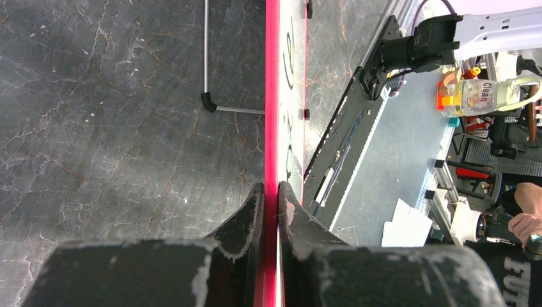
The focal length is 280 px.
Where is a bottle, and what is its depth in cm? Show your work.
Pixel: (482, 97)
Edges: (491, 80), (493, 111)
Size in the image = sqrt((493 - 491)^2 + (111 - 80)^2) = 31 px
Actual size: about 9.4 cm
Distance from the camera = focal length * actual size / size in the image = 280 * 9.4 / 31 = 84.9 cm
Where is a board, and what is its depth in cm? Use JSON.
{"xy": [277, 129], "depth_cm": 12.0}
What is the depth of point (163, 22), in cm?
29.0
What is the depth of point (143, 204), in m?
0.292
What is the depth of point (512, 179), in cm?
339.3
